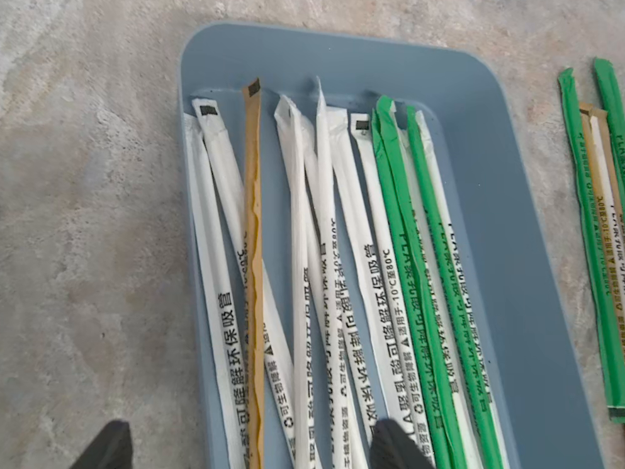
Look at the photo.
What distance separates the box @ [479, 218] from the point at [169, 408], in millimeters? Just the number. 191
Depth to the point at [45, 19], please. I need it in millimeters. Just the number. 173
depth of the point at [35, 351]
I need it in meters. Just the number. 0.153
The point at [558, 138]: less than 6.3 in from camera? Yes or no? No
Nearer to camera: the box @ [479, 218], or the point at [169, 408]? point at [169, 408]
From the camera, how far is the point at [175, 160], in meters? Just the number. 0.191
